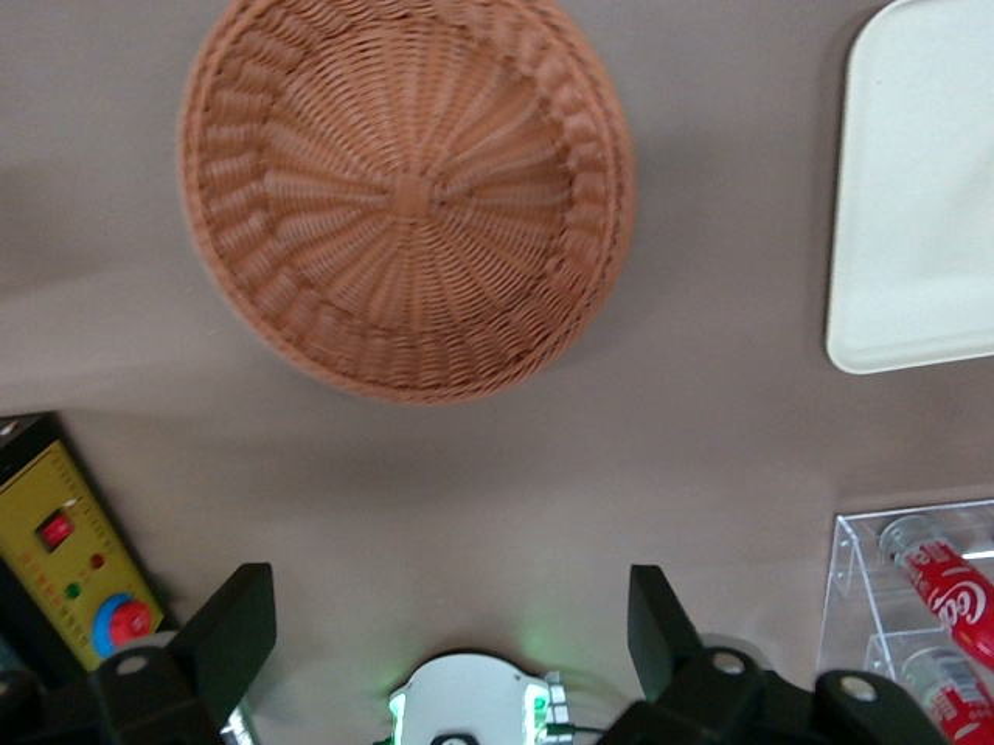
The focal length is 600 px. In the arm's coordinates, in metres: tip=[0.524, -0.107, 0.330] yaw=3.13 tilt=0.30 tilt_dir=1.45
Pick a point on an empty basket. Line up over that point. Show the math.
Empty basket: at (409, 193)
Going straight down, the gripper lands at: (496, 259)
Gap right in the image ≈ -0.062 m
Gap up in the image ≈ 0.048 m
Image right, in the arm's axes = (cos(yaw), sin(yaw)) = (cos(3.13), sin(3.13)) = (-1.000, 0.012)
Image up, in the arm's axes = (-sin(yaw), cos(yaw)) = (-0.012, -1.000)
Move = gap right × image right + gap up × image up = -0.062 × (-1.000, 0.012) + 0.048 × (-0.012, -1.000) = (0.061, -0.049) m
Target = tip + move = (0.524, -0.107) + (0.061, -0.049) = (0.585, -0.156) m
Length of the move = √(0.061² + (-0.049)²) = 0.078 m
Lined up to begin with (within 0.02 m)? 0.078 ≥ 0.02, so no
